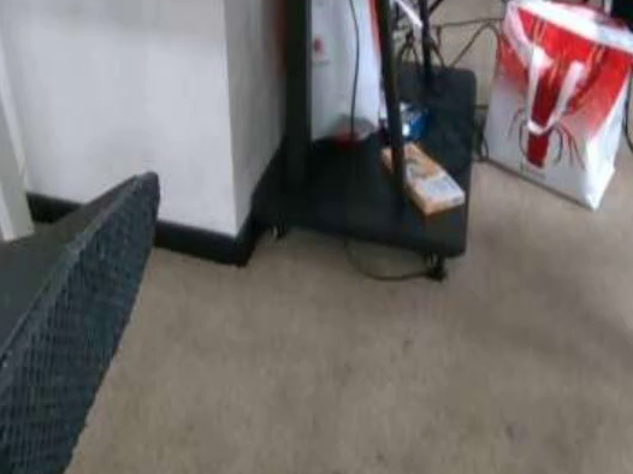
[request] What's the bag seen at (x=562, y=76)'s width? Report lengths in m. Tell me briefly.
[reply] About 0.28 m.
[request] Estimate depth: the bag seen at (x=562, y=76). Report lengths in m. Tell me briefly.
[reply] 1.25 m.
